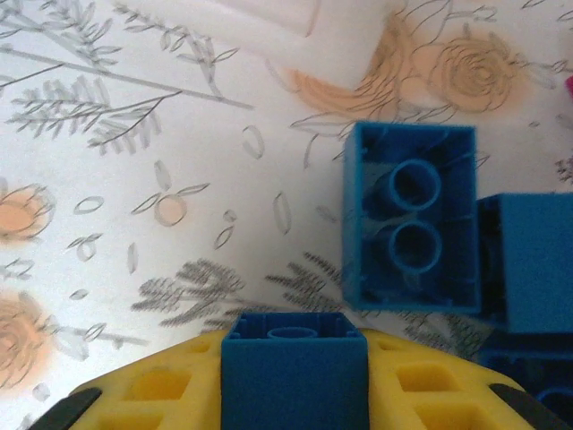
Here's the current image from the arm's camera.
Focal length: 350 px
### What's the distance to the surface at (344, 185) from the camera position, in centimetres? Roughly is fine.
11 centimetres

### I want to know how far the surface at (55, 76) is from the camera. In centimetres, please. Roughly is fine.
11 centimetres

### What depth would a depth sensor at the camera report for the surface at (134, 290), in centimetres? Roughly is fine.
11 centimetres

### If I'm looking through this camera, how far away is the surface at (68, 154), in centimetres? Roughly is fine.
11 centimetres

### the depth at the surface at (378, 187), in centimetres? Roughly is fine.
10 centimetres

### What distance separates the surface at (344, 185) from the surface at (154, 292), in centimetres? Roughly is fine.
7 centimetres

